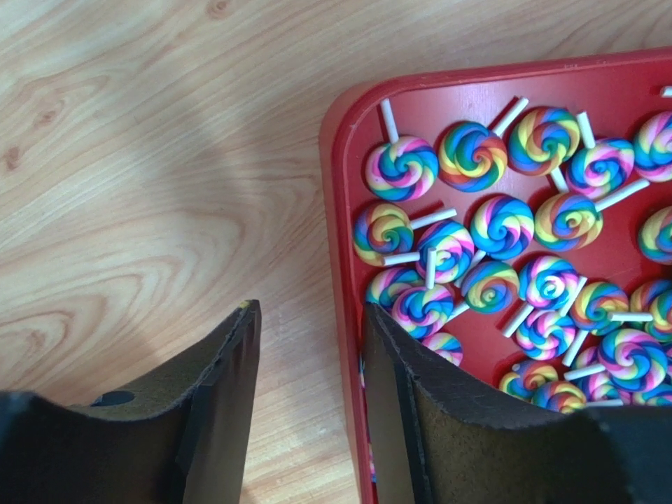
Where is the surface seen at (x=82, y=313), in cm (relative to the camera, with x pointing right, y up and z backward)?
(-11.0, -2.7, -19.1)

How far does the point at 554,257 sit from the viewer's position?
193 millimetres

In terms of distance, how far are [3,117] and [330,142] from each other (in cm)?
12.3

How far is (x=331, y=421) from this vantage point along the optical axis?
0.223m

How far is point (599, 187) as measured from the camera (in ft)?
0.604

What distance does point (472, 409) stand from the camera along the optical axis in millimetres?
67

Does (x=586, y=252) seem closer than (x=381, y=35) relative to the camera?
No

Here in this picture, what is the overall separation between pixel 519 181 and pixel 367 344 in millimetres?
101

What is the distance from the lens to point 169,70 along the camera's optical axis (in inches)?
6.47

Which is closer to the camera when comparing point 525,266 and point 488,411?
point 488,411

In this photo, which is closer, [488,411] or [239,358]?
[488,411]

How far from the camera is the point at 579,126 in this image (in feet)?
0.574

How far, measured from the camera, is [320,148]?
17.7cm

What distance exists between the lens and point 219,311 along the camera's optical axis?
19.8cm

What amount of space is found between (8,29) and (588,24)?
0.212 m

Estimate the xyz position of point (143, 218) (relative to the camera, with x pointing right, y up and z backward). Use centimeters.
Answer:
(-7.9, 1.4, -18.1)
